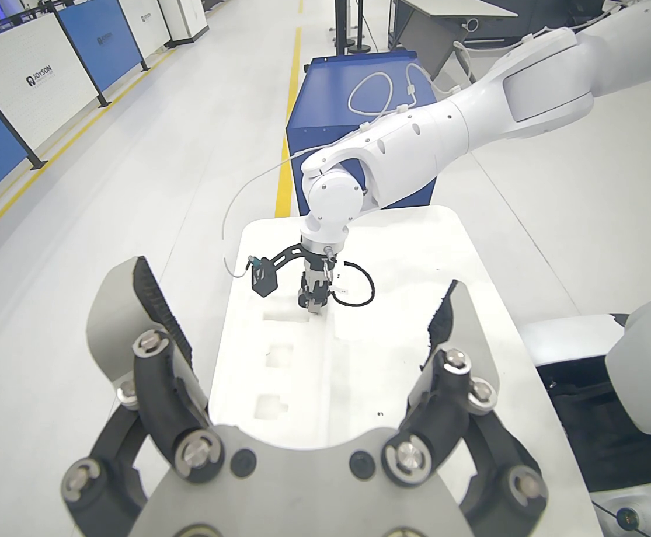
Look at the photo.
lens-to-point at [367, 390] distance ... 0.507m.
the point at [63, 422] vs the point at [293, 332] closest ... The point at [293, 332].
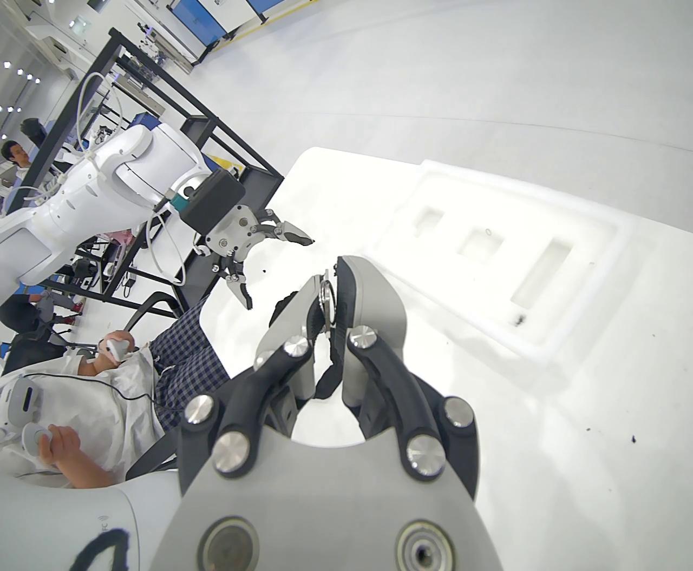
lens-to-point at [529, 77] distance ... 1.093m.
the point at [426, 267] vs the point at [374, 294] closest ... The point at [374, 294].
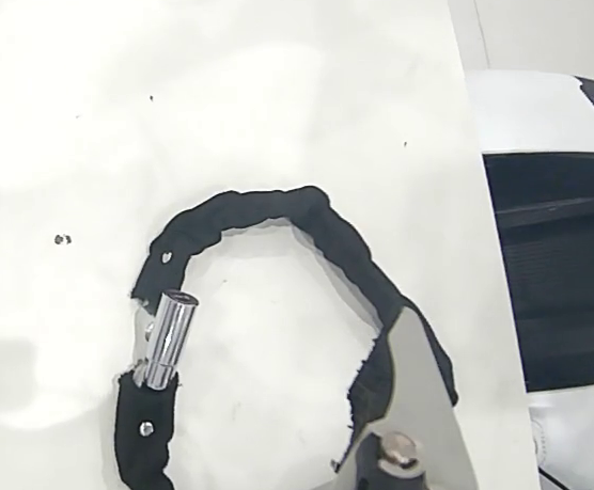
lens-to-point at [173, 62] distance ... 0.325m.
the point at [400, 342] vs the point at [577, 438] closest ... The point at [400, 342].
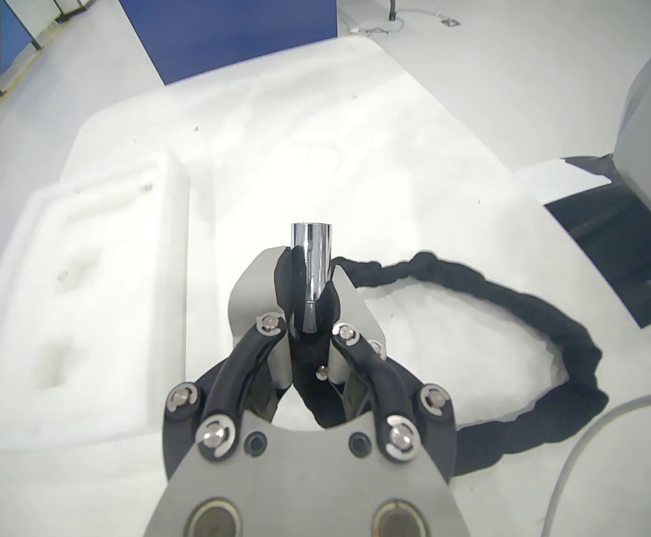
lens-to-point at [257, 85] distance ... 0.422m.
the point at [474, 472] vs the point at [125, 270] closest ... The point at [474, 472].
